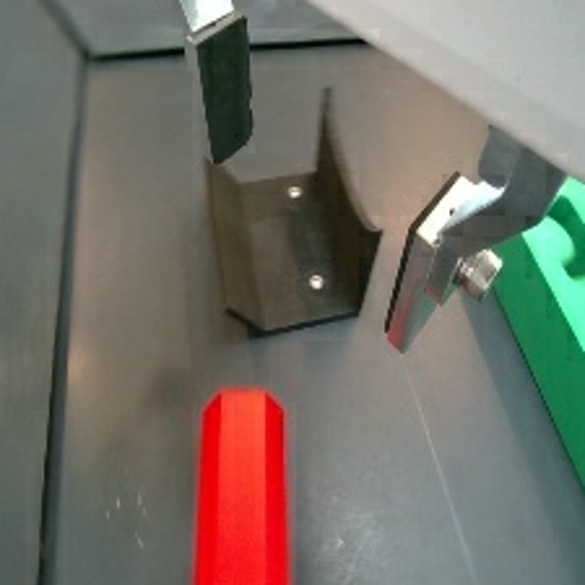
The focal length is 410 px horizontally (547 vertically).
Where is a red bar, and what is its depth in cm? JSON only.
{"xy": [243, 562], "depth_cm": 20.0}
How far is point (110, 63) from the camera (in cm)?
44.3
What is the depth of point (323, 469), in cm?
26.8
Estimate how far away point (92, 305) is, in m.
0.31
